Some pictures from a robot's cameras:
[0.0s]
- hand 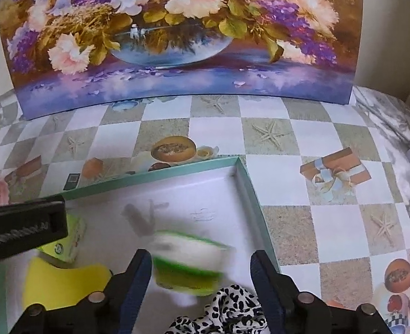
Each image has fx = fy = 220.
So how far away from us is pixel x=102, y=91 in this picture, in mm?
Roughly 314 mm
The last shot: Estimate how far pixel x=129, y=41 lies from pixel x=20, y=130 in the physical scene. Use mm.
Roughly 278 mm
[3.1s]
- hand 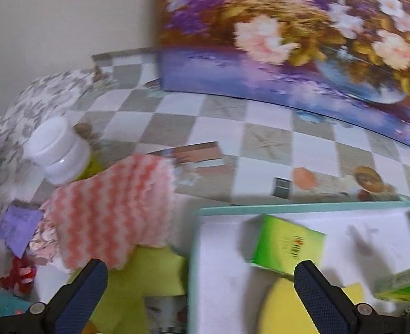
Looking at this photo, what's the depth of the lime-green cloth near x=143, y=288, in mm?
Roughly 158 mm
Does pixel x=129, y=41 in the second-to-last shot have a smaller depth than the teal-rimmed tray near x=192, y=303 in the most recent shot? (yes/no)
No
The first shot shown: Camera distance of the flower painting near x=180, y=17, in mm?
Roughly 249 mm
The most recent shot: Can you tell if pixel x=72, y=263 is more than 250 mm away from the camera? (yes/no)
No
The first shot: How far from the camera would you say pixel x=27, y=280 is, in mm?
Roughly 144 mm
